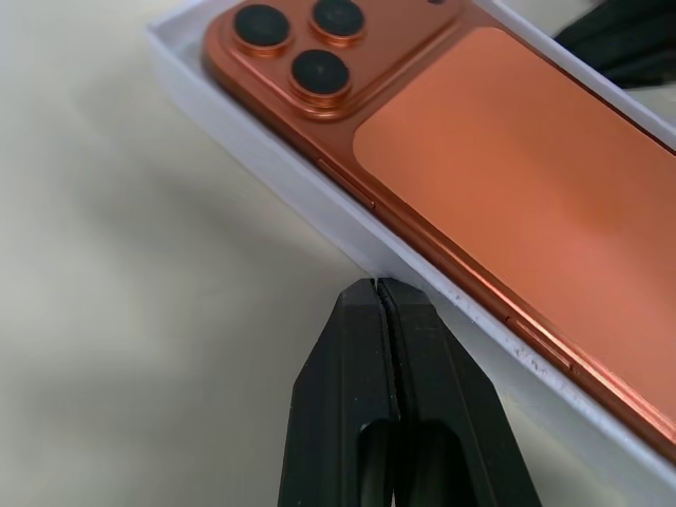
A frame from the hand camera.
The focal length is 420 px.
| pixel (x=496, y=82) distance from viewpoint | 10.6 cm. |
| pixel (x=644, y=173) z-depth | 10.2 cm. |
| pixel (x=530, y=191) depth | 9.5 cm. |
